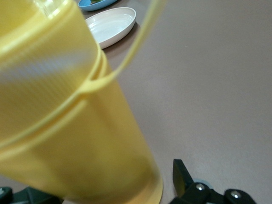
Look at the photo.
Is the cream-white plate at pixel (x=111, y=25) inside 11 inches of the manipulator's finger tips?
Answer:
no
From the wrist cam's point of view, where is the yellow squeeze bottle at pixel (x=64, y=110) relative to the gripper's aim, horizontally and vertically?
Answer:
left by 0.9 inches and up by 2.6 inches
